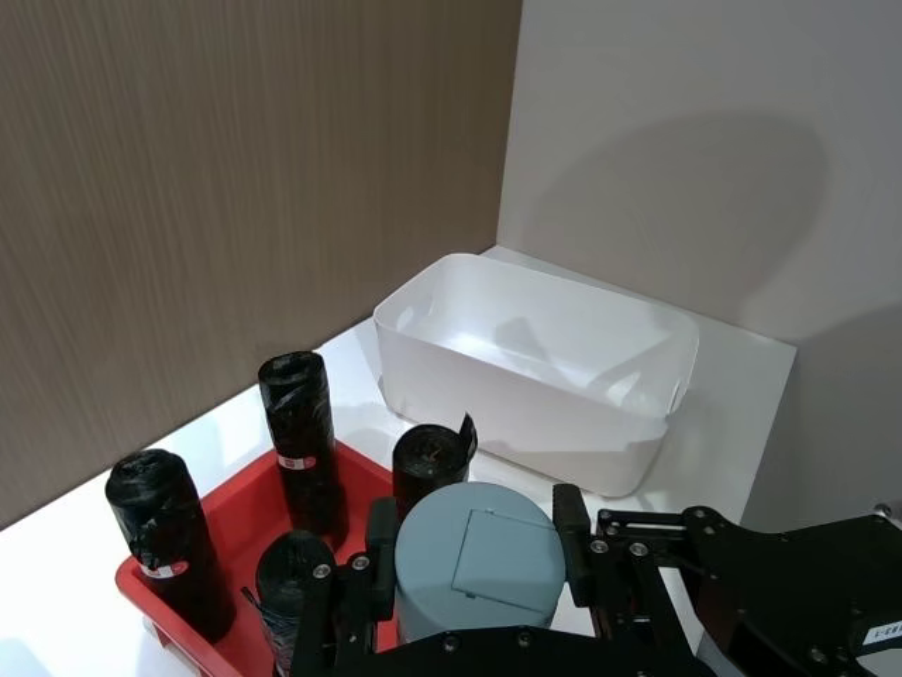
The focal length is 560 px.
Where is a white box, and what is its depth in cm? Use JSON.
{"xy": [568, 373], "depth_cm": 67.0}
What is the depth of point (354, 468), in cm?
44.9
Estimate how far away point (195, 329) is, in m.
0.536
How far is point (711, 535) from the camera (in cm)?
23.4
